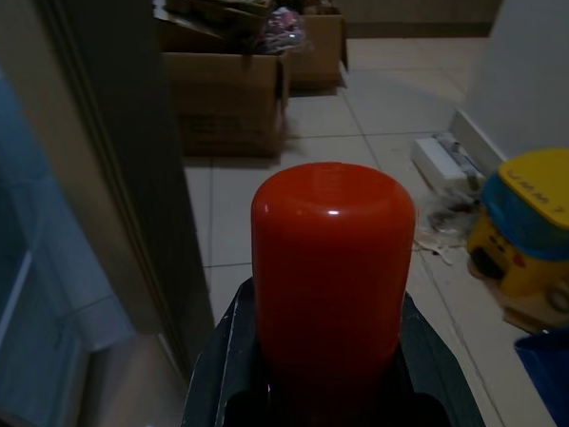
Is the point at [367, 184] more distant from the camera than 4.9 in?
No.
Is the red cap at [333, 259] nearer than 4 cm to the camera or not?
No.
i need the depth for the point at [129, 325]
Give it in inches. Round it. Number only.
18
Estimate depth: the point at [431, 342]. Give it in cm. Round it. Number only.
7
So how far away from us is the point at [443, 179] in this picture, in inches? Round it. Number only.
44
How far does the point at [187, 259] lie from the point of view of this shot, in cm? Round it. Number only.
38
